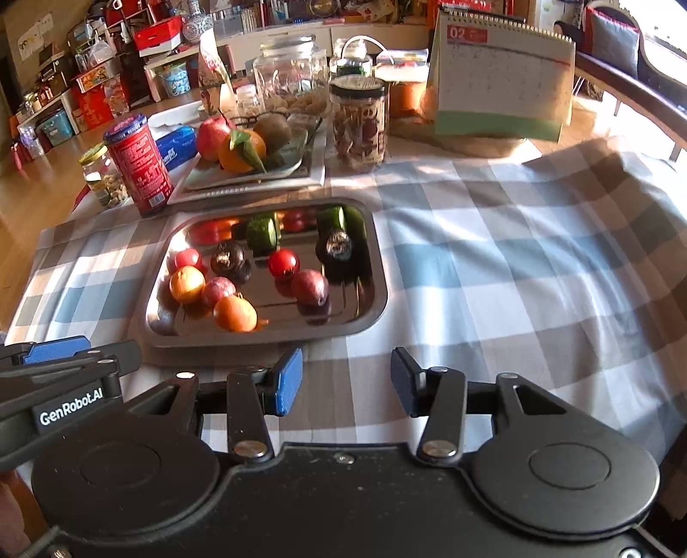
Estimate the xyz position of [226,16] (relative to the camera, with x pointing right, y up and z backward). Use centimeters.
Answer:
(-95.8, 210.9, -178.3)

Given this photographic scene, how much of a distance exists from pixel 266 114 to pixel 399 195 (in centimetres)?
34.2

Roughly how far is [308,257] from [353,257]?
0.173 feet

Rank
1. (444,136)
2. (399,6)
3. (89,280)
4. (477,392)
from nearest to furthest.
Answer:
1. (477,392)
2. (89,280)
3. (444,136)
4. (399,6)

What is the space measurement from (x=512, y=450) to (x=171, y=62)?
2.77 meters

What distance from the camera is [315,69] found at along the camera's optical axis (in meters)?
0.51

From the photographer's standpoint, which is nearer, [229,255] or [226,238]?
[229,255]

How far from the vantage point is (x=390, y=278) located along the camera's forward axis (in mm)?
324

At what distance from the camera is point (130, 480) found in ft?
0.13

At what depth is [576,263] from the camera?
32.3 cm

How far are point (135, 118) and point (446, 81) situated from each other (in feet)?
1.50

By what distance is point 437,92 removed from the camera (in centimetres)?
41.2

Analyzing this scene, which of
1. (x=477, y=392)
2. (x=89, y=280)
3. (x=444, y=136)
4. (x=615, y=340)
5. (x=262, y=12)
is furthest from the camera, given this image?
(x=262, y=12)

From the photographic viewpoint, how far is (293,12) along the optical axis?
1.85m

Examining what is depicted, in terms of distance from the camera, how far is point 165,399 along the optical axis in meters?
0.08

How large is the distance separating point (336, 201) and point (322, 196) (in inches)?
2.61

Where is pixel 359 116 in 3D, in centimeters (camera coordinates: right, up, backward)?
(1.8, 21.5, -38.5)

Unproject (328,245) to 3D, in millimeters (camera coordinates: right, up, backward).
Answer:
(-18, 34, -324)

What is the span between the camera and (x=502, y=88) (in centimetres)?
38.9

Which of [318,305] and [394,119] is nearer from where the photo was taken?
[318,305]

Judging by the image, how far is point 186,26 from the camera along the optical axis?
164.6 cm

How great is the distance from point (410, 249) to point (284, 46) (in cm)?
44.4

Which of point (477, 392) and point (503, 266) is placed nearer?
point (477, 392)
